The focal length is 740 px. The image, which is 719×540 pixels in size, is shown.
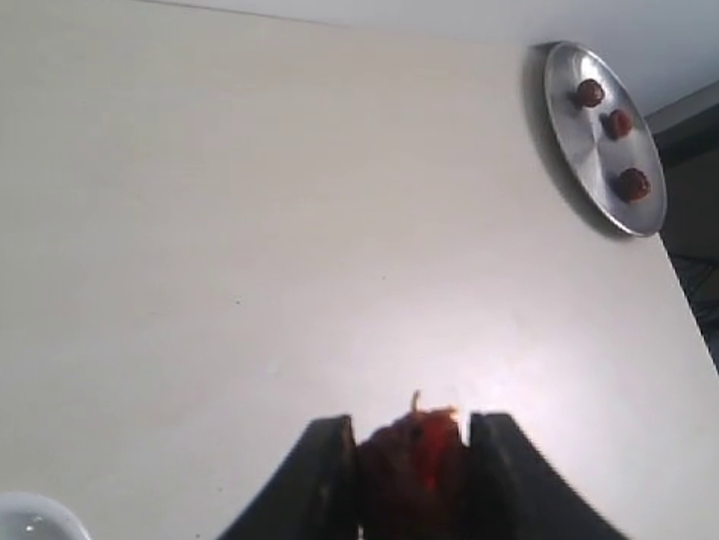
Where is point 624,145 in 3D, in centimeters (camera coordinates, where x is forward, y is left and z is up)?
(74.9, -27.0, 12.6)

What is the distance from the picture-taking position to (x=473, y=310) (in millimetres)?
494

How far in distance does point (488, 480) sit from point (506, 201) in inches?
19.17

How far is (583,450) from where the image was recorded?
525mm

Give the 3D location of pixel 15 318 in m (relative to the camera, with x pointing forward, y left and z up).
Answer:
(0.295, 0.131, -0.019)

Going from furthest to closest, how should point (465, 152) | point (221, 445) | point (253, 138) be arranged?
point (465, 152), point (253, 138), point (221, 445)

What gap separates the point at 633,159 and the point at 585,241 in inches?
6.57

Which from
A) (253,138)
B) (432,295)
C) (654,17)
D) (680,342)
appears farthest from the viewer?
(654,17)

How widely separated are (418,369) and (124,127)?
20.7cm

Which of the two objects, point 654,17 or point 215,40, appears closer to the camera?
point 215,40

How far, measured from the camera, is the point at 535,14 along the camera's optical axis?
0.616m

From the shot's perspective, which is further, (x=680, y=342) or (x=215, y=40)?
(x=680, y=342)

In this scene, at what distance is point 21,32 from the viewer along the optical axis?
34.0 cm

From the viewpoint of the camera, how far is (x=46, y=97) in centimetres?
33.6

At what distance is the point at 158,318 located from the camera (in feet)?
1.099

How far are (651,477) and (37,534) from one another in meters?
0.465

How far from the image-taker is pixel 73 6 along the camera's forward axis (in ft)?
1.189

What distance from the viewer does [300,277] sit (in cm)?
40.0

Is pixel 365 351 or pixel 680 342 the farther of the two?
pixel 680 342

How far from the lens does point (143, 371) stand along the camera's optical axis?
32.2 centimetres

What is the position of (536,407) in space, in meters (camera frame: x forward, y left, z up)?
(0.504, -0.121, -0.094)

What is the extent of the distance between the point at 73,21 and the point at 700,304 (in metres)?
2.275

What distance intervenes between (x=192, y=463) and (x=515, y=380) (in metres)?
0.248
